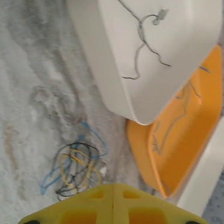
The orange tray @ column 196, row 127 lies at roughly 68.5 cm from the camera.
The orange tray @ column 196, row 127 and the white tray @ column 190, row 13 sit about 31.4 cm from each other.
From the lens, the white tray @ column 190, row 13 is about 54.8 cm away.
